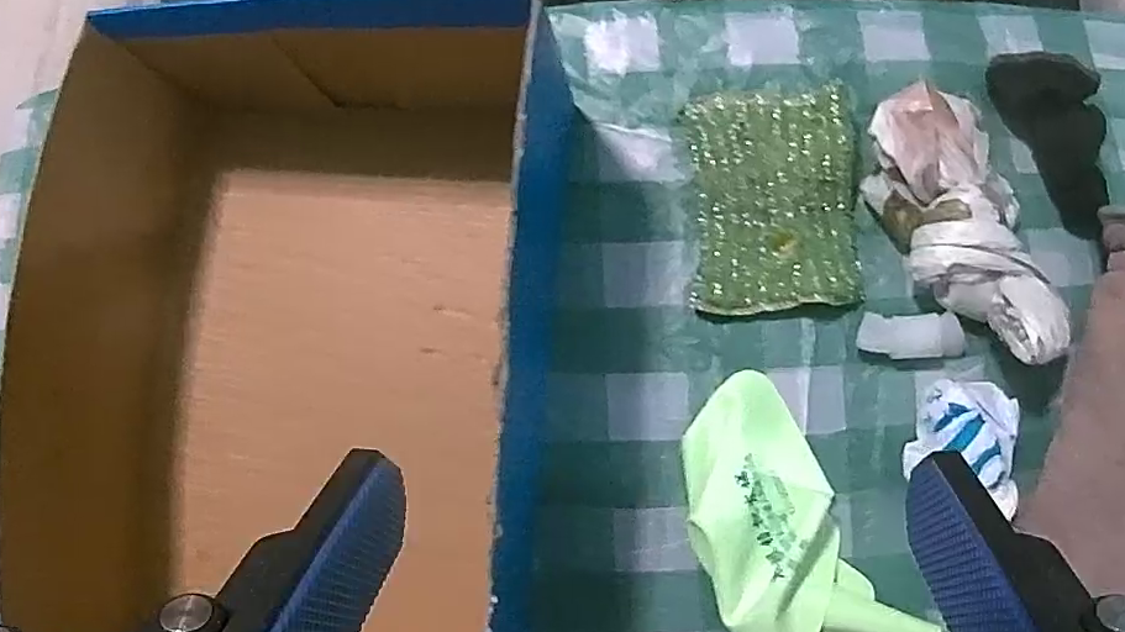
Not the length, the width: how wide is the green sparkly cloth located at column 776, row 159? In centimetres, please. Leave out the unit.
7.3
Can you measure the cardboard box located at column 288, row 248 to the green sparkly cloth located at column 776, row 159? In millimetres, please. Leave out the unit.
243
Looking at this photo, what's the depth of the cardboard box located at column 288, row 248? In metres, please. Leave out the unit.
0.350
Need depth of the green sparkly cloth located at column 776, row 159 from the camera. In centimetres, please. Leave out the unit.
34.2
